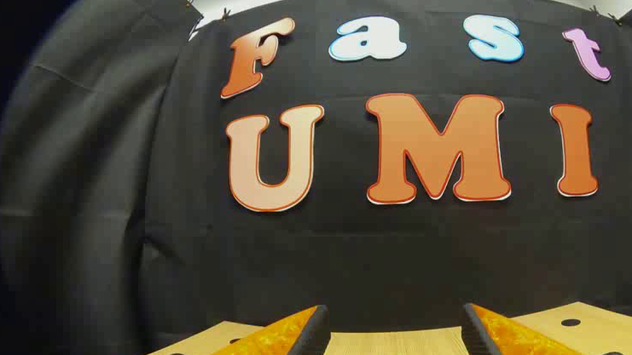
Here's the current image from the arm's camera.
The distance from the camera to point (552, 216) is 52.3 cm.
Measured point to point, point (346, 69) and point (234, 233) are 63.2 cm apart.
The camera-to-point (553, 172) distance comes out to 54.1 cm.
